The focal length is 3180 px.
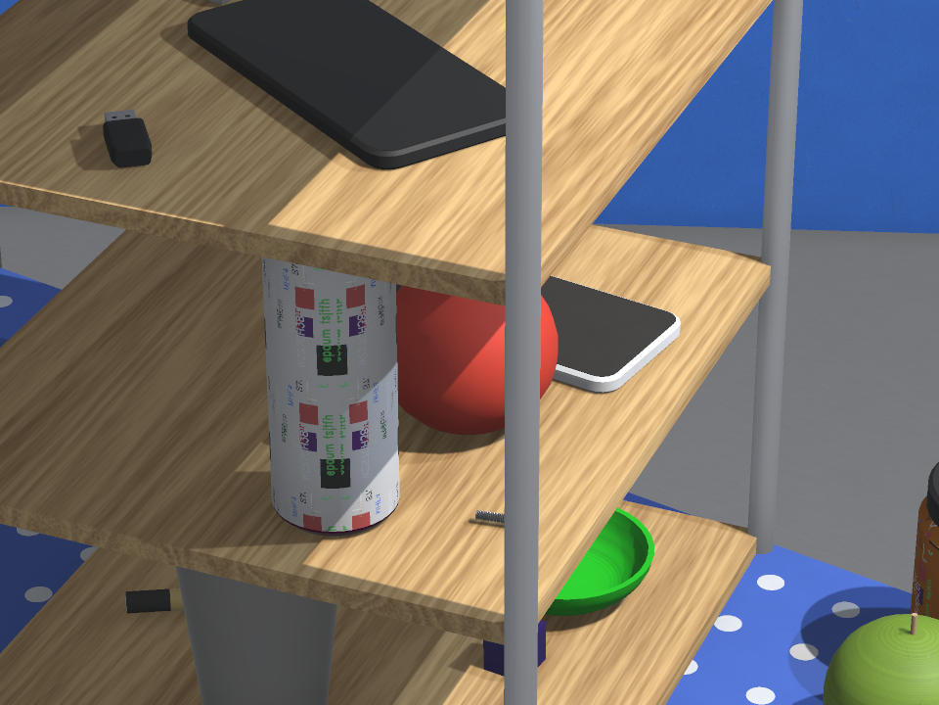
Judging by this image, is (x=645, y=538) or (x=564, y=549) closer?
(x=564, y=549)

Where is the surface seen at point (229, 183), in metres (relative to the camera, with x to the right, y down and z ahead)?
(-0.094, -0.066, 1.242)

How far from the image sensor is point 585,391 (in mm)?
1403

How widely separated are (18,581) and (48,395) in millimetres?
192

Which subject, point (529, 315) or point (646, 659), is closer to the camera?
point (529, 315)

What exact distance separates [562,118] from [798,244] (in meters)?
2.50

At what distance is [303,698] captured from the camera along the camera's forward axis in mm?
1418

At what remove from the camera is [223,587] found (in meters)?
1.37

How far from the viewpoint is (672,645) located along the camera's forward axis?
1.50 metres

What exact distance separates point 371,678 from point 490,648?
0.06 m

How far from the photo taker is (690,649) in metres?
1.50

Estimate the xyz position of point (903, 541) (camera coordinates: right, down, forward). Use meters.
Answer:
(0.439, 0.191, 3.219)

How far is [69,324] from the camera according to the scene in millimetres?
1456

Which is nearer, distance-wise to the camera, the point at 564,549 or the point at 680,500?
the point at 564,549

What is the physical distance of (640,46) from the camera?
1.35m

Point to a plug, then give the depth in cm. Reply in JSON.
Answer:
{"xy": [126, 139], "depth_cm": 125.6}

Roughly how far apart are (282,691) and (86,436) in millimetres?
145

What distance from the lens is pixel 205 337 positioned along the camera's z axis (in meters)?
1.45
